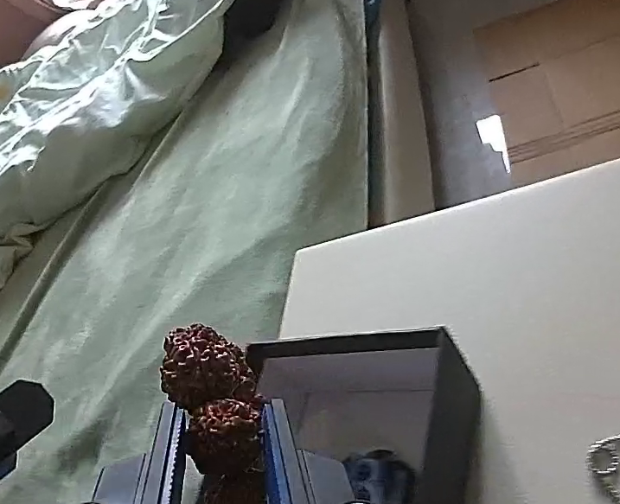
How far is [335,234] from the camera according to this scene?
18.03 inches

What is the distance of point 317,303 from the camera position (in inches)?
13.37

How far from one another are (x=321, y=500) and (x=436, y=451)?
11.7 centimetres

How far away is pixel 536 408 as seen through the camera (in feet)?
0.73

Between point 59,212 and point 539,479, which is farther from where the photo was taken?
point 59,212

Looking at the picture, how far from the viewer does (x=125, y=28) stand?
1.09 m

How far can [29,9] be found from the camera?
1.60 m

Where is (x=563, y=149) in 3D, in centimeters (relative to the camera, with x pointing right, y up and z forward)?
(46.3, 18.5, 87.4)

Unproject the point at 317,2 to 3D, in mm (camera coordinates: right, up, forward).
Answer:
(22, 362, 716)

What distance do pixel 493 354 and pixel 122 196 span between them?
523mm

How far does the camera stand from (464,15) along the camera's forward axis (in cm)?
130.1

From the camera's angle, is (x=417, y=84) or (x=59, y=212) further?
(x=417, y=84)

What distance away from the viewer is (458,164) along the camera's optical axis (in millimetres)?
1005

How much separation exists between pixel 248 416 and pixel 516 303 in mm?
183

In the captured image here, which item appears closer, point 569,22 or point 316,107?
point 316,107

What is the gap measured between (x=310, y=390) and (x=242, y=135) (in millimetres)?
353

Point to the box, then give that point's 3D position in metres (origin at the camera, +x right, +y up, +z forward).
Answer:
[444,395], at (0.054, -0.055, 0.198)

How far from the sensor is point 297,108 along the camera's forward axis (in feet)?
1.75
